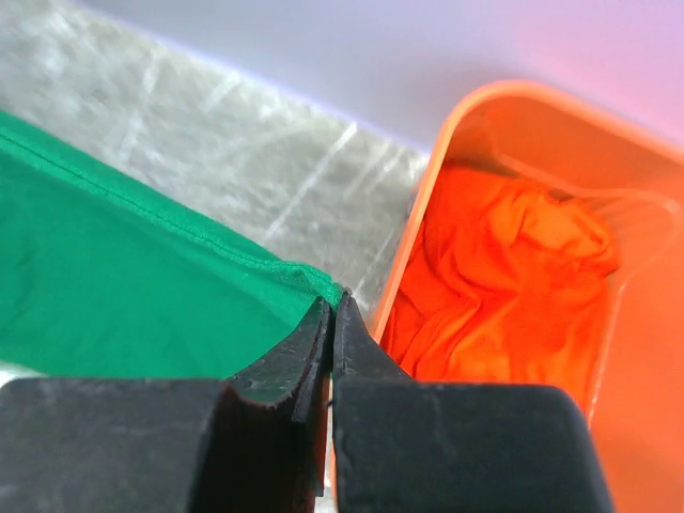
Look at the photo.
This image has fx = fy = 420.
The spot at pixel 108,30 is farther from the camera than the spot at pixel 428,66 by 9.6 centimeters.
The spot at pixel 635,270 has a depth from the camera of 44.9 centimeters.
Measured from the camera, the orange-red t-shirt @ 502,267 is 43.3 centimeters away.
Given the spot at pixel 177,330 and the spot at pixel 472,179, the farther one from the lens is the spot at pixel 472,179.
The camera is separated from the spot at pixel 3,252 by 40.0 centimeters.
